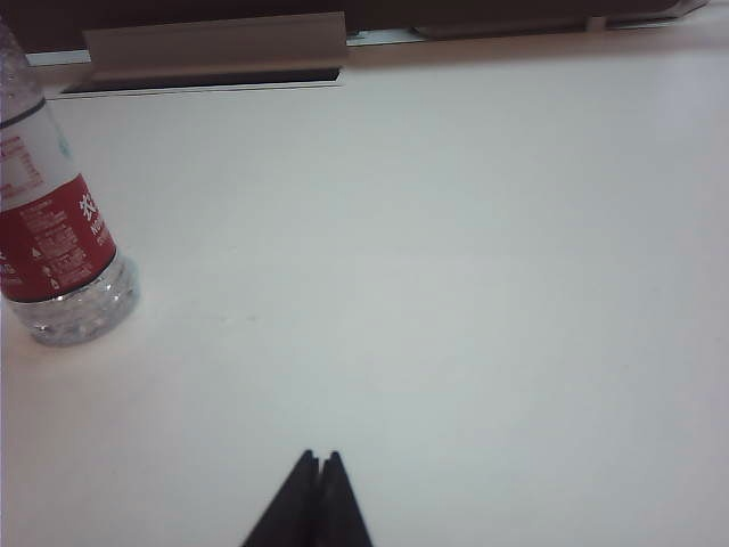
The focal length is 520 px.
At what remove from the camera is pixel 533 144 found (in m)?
0.449

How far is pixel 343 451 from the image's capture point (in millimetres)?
230

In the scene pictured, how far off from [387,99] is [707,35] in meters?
0.412

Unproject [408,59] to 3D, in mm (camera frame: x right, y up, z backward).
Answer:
(48, 273, -669)

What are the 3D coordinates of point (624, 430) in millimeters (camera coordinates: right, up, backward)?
(110, -68, -225)

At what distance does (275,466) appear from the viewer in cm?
22.7

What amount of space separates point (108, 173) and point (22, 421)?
0.286 meters

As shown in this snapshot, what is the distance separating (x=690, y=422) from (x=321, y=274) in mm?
212

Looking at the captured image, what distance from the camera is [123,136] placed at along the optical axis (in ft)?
1.825

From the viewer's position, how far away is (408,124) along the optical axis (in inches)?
20.00

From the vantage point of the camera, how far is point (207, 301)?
0.322 m

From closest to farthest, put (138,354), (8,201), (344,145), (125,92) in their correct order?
(8,201), (138,354), (344,145), (125,92)

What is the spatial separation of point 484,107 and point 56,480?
0.466 m

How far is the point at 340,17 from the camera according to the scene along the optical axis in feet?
2.203

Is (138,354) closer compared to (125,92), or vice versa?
(138,354)

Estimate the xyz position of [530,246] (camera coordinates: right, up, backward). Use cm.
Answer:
(10.3, 1.6, -33.5)

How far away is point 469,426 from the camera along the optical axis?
0.234 m

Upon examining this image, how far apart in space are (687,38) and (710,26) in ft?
0.200

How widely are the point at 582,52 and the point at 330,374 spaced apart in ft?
1.790

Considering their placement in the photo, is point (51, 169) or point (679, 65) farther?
point (679, 65)

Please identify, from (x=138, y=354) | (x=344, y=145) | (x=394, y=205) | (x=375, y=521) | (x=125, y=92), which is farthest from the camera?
(x=125, y=92)

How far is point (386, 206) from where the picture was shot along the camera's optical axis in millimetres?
392

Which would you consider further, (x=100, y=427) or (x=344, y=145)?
(x=344, y=145)
